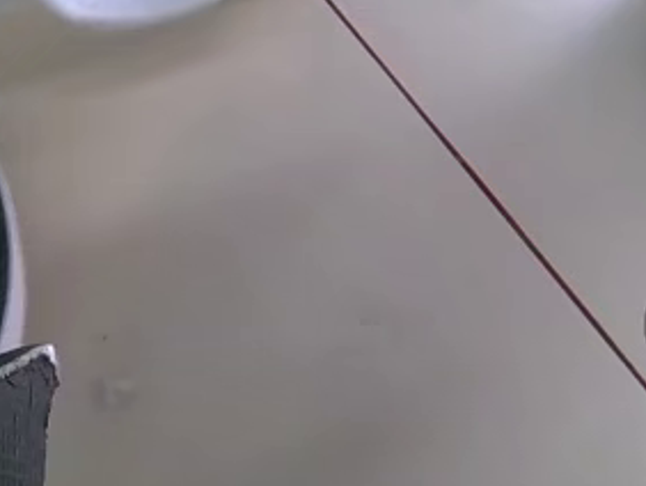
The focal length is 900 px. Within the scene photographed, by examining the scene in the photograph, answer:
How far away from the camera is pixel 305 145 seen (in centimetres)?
26.4

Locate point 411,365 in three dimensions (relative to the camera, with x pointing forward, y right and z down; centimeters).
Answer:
(24.0, 2.4, 3.3)

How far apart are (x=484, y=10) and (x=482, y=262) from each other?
0.109m

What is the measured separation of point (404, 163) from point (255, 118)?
4.9cm

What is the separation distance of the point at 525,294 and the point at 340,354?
0.067 metres

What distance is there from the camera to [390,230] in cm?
26.1

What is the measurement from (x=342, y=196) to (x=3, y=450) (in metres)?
0.185

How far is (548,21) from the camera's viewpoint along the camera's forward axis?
339 millimetres

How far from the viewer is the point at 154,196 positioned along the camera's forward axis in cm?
23.0

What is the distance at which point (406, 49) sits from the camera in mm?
302

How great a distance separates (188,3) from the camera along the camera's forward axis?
0.797ft

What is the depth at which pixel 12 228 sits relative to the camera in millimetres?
196

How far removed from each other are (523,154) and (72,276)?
0.519 ft

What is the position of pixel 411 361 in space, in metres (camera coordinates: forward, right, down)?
(0.241, 0.024, 0.032)

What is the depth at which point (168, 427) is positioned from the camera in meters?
0.203

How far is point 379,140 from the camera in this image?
0.277m

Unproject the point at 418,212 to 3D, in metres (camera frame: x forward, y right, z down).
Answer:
(0.269, 0.028, -0.009)
